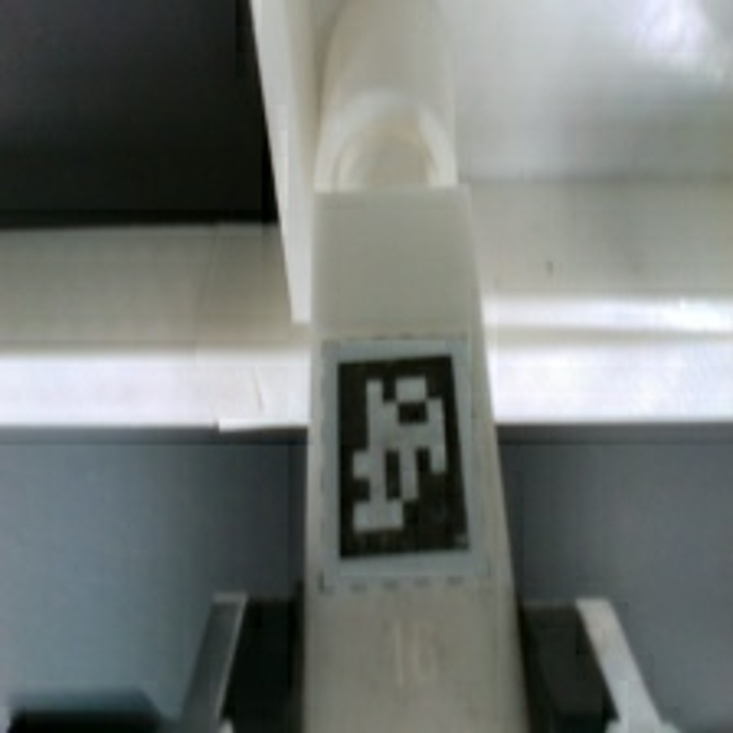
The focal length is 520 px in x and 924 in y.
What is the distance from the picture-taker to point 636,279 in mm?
137

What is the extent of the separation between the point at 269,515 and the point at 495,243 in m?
0.150

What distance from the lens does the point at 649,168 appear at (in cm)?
14.9

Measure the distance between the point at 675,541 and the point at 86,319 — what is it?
254 mm

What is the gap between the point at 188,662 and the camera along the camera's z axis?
352mm

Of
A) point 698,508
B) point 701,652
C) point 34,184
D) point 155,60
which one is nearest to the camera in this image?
point 155,60

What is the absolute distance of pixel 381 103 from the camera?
0.121 meters

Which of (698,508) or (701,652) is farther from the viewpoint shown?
(701,652)

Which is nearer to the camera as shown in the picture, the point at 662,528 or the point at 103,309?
the point at 103,309

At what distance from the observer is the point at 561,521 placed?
0.244m

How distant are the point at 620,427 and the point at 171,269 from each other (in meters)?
0.172

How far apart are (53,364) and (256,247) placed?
2.47 inches

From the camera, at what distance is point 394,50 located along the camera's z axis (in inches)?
4.93

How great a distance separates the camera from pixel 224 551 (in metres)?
0.274

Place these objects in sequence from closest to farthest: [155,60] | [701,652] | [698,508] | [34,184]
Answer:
[155,60]
[34,184]
[698,508]
[701,652]

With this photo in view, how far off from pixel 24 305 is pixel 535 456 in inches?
7.46

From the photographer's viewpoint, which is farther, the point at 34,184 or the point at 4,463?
the point at 4,463

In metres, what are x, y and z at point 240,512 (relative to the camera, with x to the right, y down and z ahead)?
(-0.064, 0.042, 0.254)

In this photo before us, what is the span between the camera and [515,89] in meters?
0.139

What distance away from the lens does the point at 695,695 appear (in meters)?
0.338

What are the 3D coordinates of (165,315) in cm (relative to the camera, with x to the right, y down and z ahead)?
(-6.2, -0.8, 15.5)

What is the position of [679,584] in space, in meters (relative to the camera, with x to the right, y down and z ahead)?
(0.158, 0.065, 0.267)

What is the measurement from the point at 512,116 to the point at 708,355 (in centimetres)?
6.6
